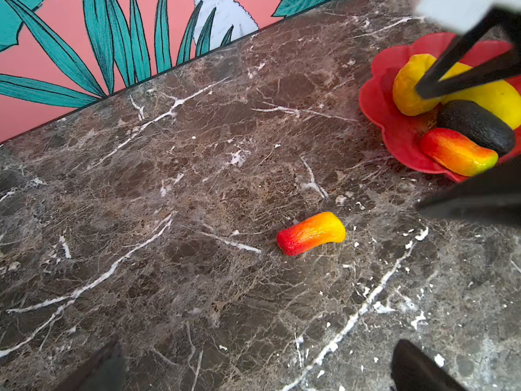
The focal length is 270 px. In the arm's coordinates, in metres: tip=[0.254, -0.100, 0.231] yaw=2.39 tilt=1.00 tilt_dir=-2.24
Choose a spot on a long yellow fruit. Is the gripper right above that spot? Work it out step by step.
Long yellow fruit: pixel (493, 98)
Going straight down, the gripper lands at: (280, 365)
Gap right in the picture ~ 0.279 m
Gap up in the picture ~ 0.266 m
Picture right, in the arm's axes = (cos(yaw), sin(yaw)) = (cos(2.39), sin(2.39)) = (-0.731, 0.683)
Picture up, in the arm's axes = (-sin(yaw), cos(yaw)) = (-0.683, -0.731)
Move = gap right * picture right + gap up * picture up = 0.279 * (-0.731, 0.683) + 0.266 * (-0.683, -0.731) = (-0.386, -0.004) m
New position = tip + move = (0.254, -0.100) + (-0.386, -0.004) = (-0.132, -0.104) m
Distance to move = sqrt((-0.386)**2 + (-0.004)**2) = 0.386 m
Lined up (within 0.02 m)? 0.386 >= 0.02, so no
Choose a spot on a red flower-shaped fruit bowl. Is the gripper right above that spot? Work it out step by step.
Red flower-shaped fruit bowl: pixel (379, 96)
Going straight down, the gripper lands at: (280, 365)
Gap right in the picture ~ 0.165 m
Gap up in the picture ~ 0.326 m
Picture right, in the arm's axes = (cos(yaw), sin(yaw)) = (cos(2.39), sin(2.39)) = (-0.731, 0.683)
Picture up, in the arm's axes = (-sin(yaw), cos(yaw)) = (-0.683, -0.731)
Move = gap right * picture right + gap up * picture up = 0.165 * (-0.731, 0.683) + 0.326 * (-0.683, -0.731) = (-0.343, -0.126) m
New position = tip + move = (0.254, -0.100) + (-0.343, -0.126) = (-0.089, -0.226) m
Distance to move = sqrt((-0.343)**2 + (-0.126)**2) = 0.365 m
Lined up (within 0.02 m)? 0.365 >= 0.02, so no
